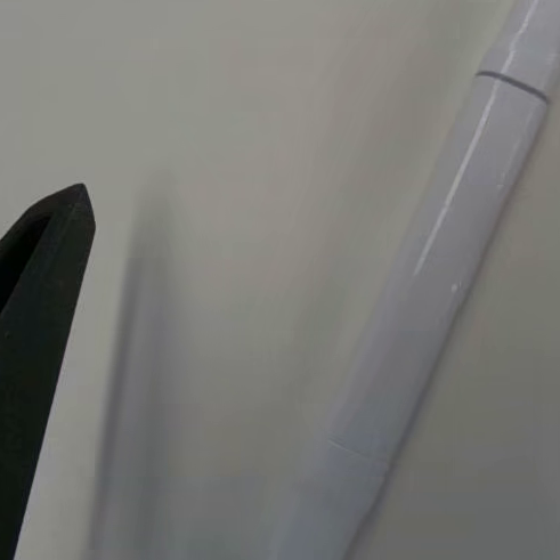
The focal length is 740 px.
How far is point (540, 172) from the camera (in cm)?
15.9
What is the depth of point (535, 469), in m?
0.154
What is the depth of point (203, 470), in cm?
15.7
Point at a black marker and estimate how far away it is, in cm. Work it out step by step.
Location: (452, 254)
Edge pixels: (396, 258), (469, 290)
Span in pixels = sqrt((469 - 396)^2 + (290 - 258)^2) = 80 px
True span ≈ 1.6 cm
Depth = focal length * true span / span in pixels = 740 * 1.6 / 80 = 14.8 cm
